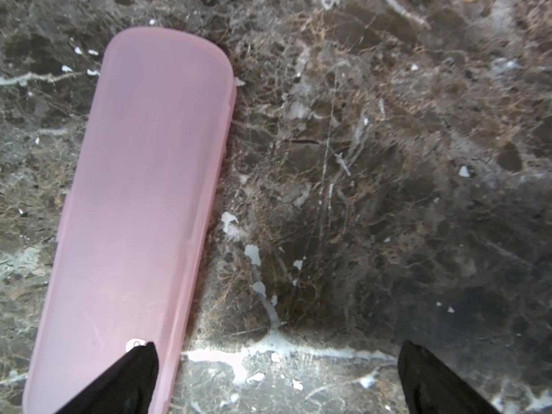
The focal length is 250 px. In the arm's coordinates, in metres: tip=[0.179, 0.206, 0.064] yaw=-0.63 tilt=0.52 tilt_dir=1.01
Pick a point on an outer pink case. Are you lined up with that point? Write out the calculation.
Outer pink case: at (136, 211)
Spot straight below the gripper: (279, 305)
Offset right in the image ~ -0.089 m
Offset up in the image ~ 0.052 m
Image right, in the arm's axes = (cos(yaw), sin(yaw)) = (cos(-0.63), sin(-0.63)) = (0.808, -0.589)
Image up, in the arm's axes = (-sin(yaw), cos(yaw)) = (0.589, 0.808)
Move = offset right * image right + offset up * image up = -0.089 * (0.808, -0.589) + 0.052 * (0.589, 0.808) = (-0.041, 0.094) m
Goal = tip + move = (0.179, 0.206) + (-0.041, 0.094) = (0.138, 0.300) m
Length of the move = sqrt((-0.041)**2 + 0.094**2) = 0.103 m
Lined up (within 0.02 m)? 0.103 >= 0.02, so no
